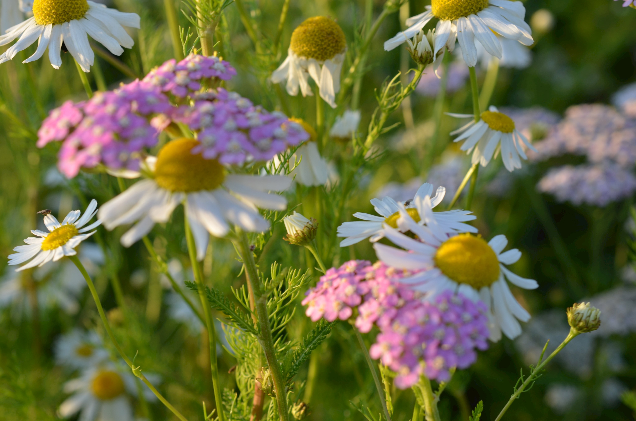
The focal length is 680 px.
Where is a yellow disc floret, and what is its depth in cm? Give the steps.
Position in the image: (186, 168)
Endpoints: (157, 159), (224, 178)
Span in the image = √((224 - 157)² + (178 - 159)²) = 70 px
Physical span ≈ 1.3 cm
Distance from the camera = focal length × physical span / span in the image = 680 × 1.3 / 70 = 12.6 cm
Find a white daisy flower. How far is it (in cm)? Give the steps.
Position in the image: (196, 194)
Endpoints: (100, 209), (289, 184)
Span in the image = √((289 - 100)² + (209 - 184)²) = 191 px
Physical span ≈ 3.6 cm
Distance from the camera = focal length × physical span / span in the image = 680 × 3.6 / 191 = 12.8 cm
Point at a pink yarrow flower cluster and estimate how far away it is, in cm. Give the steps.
Position in the image: (402, 320)
Endpoints: (318, 283), (483, 349)
Span in the image = √((483 - 318)² + (349 - 283)²) = 178 px
Physical span ≈ 3.3 cm
Distance from the camera = focal length × physical span / span in the image = 680 × 3.3 / 178 = 12.6 cm
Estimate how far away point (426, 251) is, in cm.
13.7
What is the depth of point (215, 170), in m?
0.132
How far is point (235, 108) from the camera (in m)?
0.131
